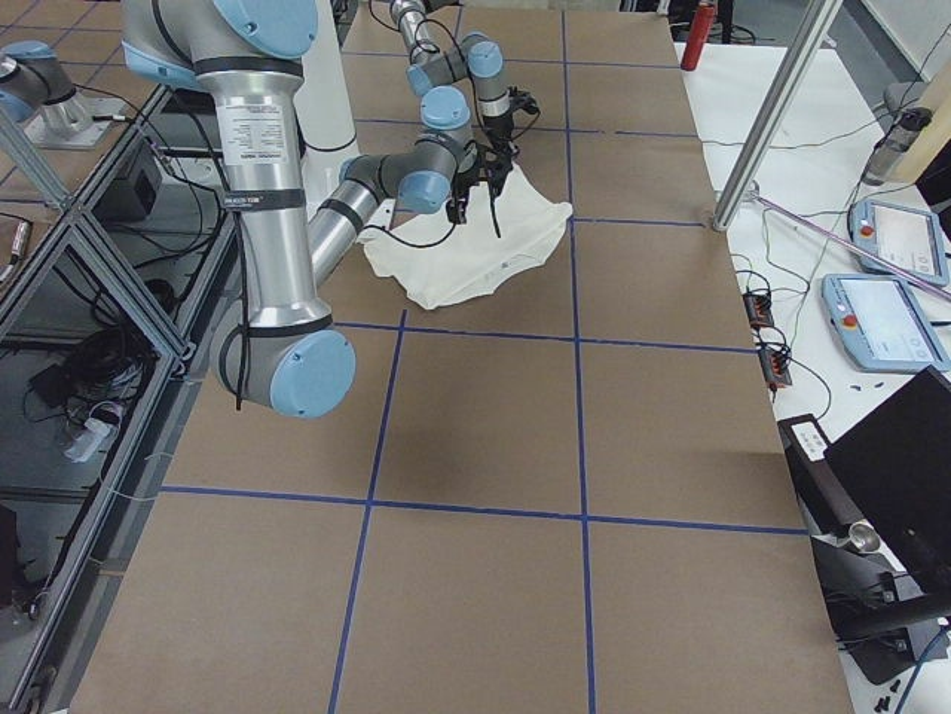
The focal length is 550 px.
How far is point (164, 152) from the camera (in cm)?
187.7
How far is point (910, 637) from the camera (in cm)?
95.2
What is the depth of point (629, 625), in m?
0.904
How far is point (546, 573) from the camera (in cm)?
95.1
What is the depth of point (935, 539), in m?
0.842
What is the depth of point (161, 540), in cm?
97.8
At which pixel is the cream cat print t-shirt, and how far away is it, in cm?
(431, 262), 134.7 cm
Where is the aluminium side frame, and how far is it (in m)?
(104, 281), 1.735 m
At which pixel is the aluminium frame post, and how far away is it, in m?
(816, 24), 1.021 m
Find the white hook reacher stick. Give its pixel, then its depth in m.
(755, 192), 1.667 m
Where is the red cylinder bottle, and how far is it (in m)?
(693, 51), 2.056 m
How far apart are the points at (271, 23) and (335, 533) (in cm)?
79.0
